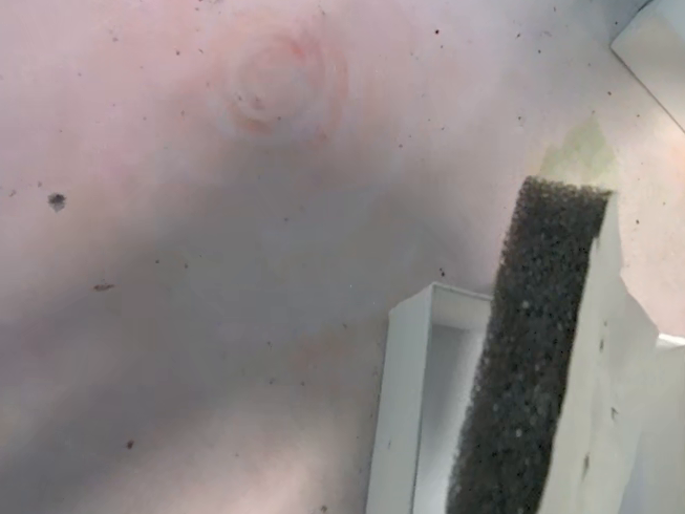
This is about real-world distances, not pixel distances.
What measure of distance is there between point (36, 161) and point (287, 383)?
0.226 feet

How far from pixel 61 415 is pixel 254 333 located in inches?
1.52

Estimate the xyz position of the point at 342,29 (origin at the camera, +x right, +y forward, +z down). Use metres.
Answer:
(0.001, 0.188, -0.057)

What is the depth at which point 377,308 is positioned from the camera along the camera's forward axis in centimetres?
17.8

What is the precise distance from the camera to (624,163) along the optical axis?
206mm

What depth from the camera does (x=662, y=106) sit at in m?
0.21

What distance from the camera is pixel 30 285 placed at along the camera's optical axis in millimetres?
162

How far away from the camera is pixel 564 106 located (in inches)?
8.02

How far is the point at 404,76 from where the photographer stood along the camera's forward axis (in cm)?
19.1

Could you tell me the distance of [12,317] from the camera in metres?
0.16

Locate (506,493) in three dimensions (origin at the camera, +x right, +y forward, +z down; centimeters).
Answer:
(2.1, 8.9, 2.7)

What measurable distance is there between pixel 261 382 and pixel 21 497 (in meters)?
0.05

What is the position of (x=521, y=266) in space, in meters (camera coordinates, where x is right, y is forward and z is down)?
(0.027, 0.101, 0.002)

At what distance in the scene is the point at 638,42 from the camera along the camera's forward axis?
8.02 inches

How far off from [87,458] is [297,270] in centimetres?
5.4

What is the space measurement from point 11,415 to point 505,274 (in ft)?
0.34

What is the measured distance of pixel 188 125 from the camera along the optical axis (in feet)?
0.57
